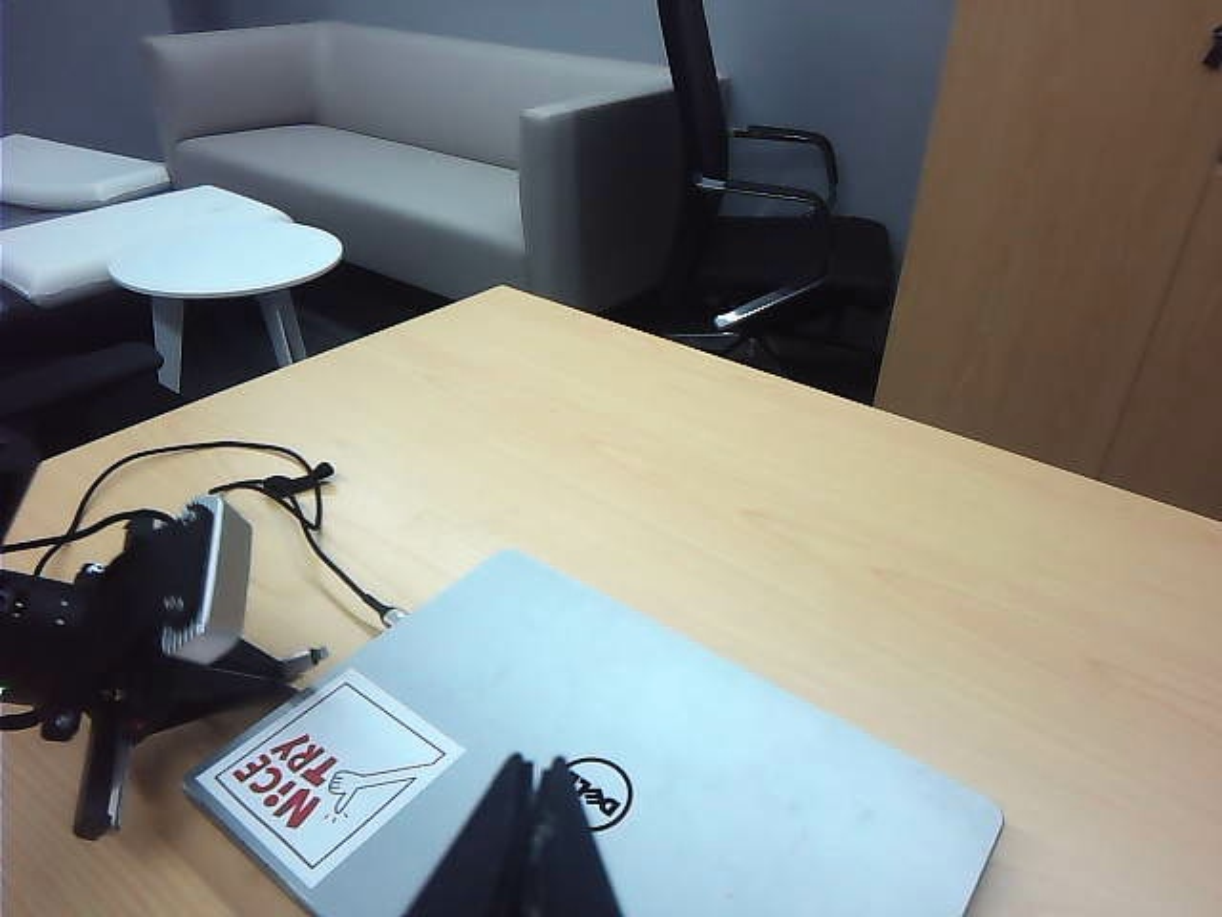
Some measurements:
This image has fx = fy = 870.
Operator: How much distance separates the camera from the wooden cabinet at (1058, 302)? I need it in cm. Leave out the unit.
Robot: 178.9
